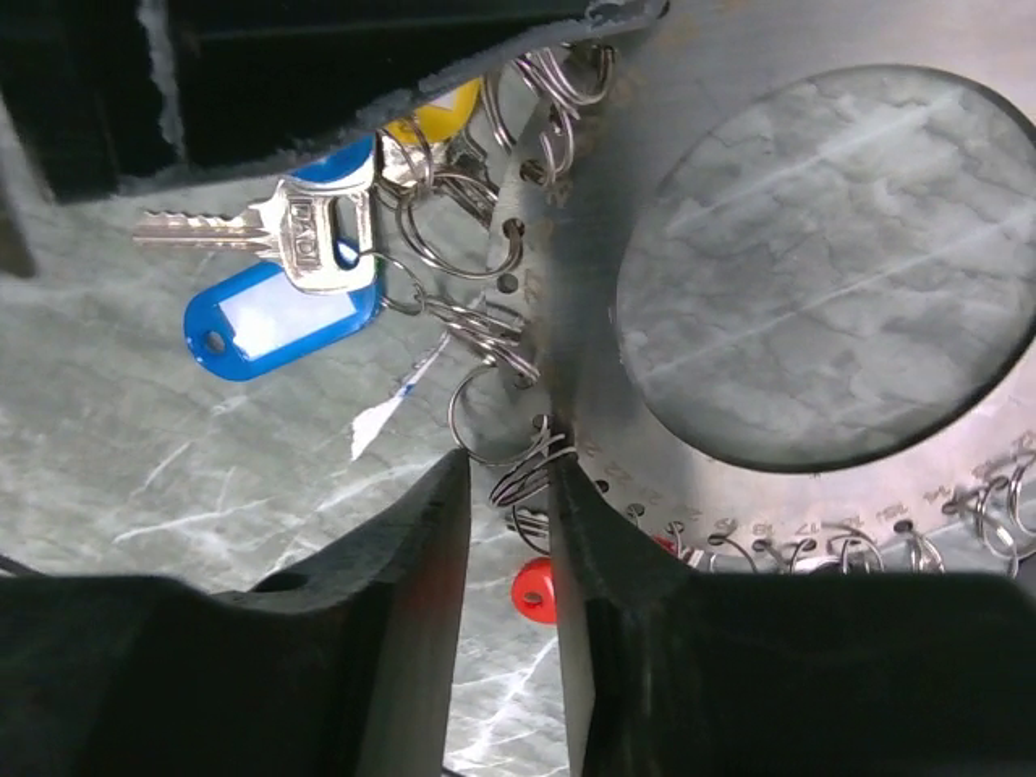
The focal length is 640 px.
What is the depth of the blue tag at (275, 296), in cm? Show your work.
Physical size ≈ 2.2 cm
Edge pixels: (260, 262), (303, 357)
Size in pixels = sqrt((303 - 260)^2 + (357 - 262)^2) = 104 px
Depth = focal length * physical size / size in pixels = 640 * 2.2 / 104 = 13.5 cm
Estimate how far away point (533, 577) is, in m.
0.170
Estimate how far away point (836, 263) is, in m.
0.128
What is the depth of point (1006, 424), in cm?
14.4
